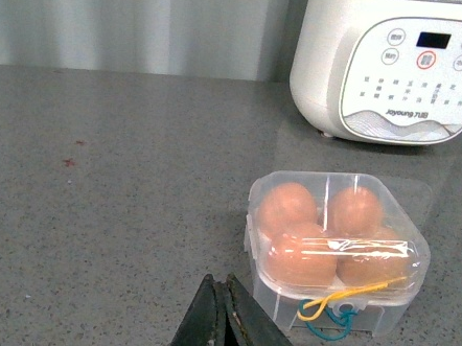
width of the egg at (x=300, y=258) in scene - 1.5 in
